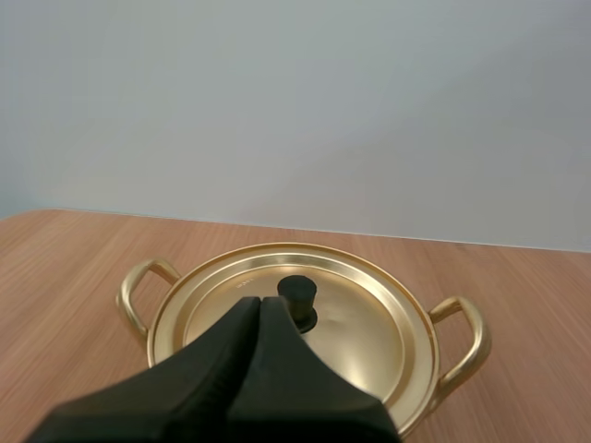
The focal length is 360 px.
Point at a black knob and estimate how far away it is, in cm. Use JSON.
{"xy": [298, 290], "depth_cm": 21.2}
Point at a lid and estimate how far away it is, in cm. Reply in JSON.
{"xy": [372, 332], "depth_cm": 22.2}
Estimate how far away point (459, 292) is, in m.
0.37
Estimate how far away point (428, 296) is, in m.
0.35
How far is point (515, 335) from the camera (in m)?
0.32
